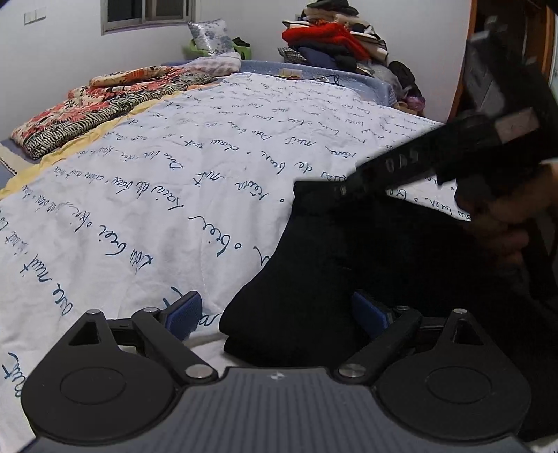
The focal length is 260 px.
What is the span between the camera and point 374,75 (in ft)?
6.16

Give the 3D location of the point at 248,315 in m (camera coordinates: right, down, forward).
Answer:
(-0.015, 0.044, 0.133)

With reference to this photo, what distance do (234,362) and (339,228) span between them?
0.383ft

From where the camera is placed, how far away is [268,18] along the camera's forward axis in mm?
2155

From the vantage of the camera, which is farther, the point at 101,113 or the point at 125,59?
the point at 125,59

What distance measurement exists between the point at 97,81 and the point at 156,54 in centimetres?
137.8

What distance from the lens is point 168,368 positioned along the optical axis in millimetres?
63

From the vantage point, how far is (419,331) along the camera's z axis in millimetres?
84

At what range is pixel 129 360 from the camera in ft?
0.19

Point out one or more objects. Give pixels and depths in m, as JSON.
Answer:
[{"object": "black pants", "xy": [314, 279], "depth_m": 0.152}]

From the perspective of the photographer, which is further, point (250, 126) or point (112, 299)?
point (250, 126)

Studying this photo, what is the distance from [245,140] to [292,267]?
231 mm

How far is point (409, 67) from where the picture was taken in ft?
6.75

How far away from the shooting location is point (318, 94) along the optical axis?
24.76 inches

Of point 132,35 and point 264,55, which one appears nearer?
point 132,35

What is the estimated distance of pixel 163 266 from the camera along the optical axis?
16.2cm

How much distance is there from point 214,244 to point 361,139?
0.29 meters

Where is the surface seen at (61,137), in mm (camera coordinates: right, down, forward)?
(-574, -251, 482)
